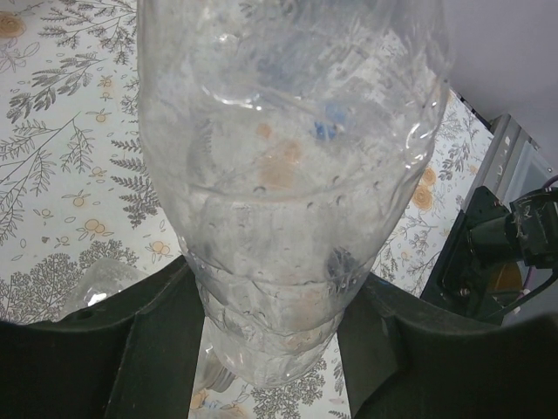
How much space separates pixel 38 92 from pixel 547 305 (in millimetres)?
716

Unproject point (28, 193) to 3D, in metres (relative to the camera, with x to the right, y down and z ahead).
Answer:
(-0.210, -0.017, 0.291)

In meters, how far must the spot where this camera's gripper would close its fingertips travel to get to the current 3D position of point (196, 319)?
0.04

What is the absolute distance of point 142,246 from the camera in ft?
1.03

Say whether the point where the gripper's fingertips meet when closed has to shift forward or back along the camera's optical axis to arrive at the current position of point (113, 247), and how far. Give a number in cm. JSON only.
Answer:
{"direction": "forward", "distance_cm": 15.5}

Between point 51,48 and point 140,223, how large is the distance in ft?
0.65

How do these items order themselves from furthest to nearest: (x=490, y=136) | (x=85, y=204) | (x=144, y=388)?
1. (x=490, y=136)
2. (x=85, y=204)
3. (x=144, y=388)

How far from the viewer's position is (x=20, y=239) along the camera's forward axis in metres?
0.28

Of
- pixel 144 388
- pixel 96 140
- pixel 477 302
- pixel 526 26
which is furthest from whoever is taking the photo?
pixel 526 26

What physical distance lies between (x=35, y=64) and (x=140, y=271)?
8.86 inches

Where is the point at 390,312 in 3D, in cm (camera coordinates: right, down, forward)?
(2.7, 2.3, 7.7)

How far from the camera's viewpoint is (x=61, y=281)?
0.922 ft

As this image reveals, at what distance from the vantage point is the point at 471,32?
1.823 feet

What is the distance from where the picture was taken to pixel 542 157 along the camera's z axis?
0.63 meters

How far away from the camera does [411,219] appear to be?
1.488 ft

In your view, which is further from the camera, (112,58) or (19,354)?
(112,58)

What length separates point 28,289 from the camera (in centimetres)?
27.1

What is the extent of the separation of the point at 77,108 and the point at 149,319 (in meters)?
0.32

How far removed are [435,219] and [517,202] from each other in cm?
9.9

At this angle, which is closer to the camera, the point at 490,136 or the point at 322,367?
the point at 322,367

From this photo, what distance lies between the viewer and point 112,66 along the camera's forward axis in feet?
1.16

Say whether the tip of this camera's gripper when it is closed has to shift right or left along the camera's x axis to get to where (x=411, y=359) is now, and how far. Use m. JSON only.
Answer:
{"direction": "right", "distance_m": 0.026}

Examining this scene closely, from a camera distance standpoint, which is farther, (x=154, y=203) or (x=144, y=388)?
(x=154, y=203)

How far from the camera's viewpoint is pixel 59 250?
287 mm

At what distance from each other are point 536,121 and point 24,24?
0.76 m

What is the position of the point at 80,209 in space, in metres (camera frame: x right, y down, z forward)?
(-0.171, -0.002, 0.303)

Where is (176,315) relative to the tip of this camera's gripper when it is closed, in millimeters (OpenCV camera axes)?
(-26, 12, -50)
